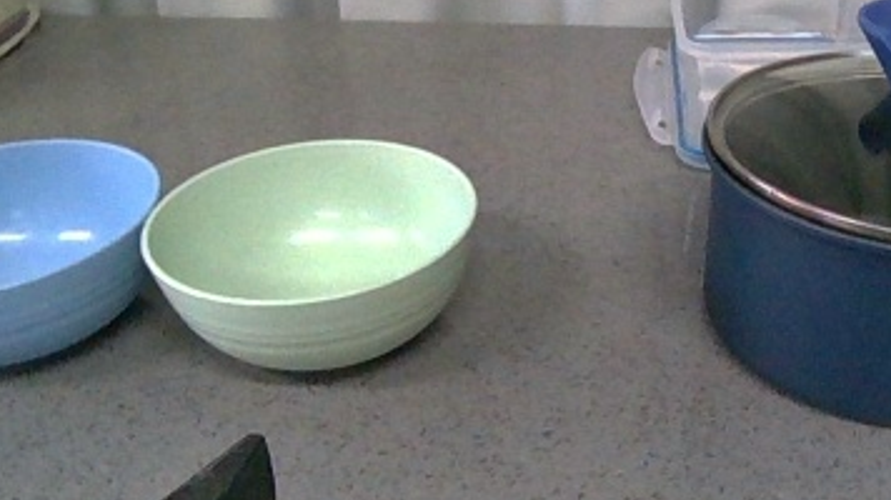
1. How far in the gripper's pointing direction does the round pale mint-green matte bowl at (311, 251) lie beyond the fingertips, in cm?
32.3 cm
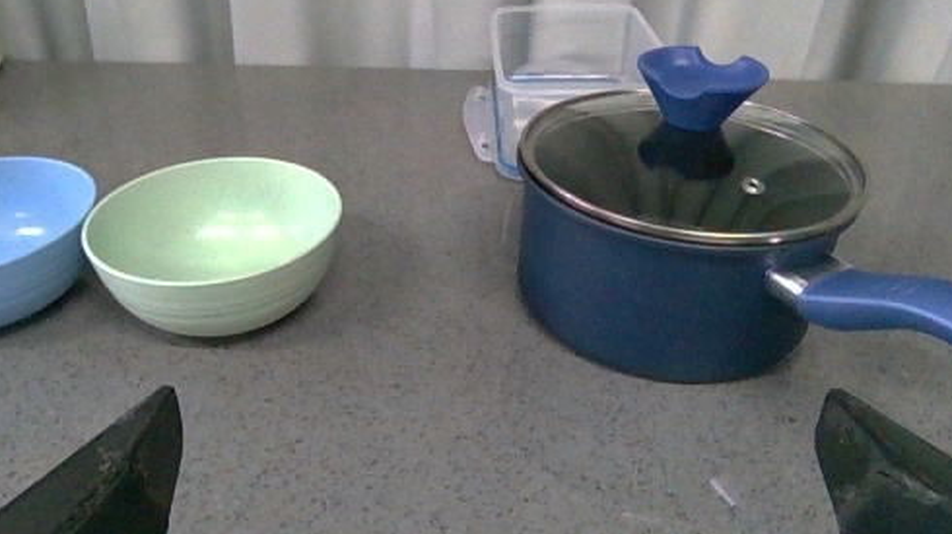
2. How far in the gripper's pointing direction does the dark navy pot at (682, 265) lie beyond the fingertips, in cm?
20.8 cm
